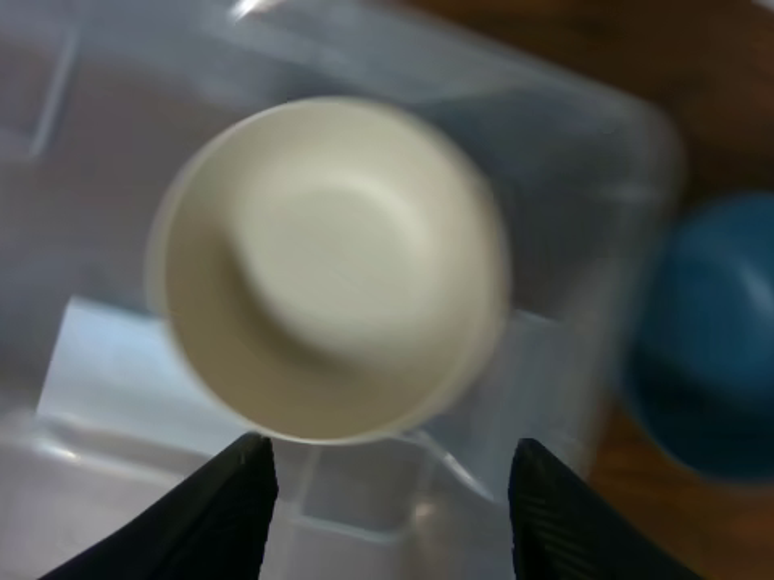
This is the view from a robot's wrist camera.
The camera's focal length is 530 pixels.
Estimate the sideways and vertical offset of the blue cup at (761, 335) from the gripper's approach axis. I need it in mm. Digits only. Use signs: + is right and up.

(256, -106)

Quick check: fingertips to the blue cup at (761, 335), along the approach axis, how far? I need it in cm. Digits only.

24.0

